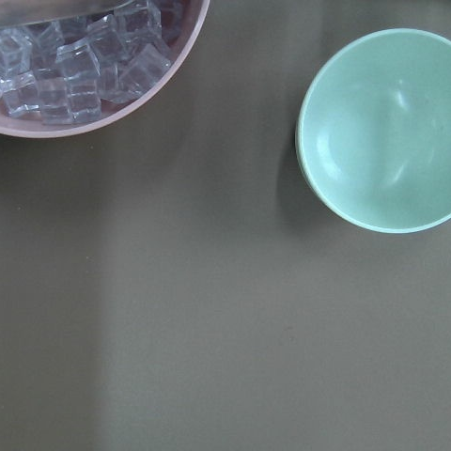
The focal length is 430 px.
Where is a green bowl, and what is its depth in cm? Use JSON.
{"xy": [382, 132], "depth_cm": 34.2}
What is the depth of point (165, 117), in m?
0.345
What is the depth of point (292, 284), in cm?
35.6
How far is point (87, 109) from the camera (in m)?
0.292
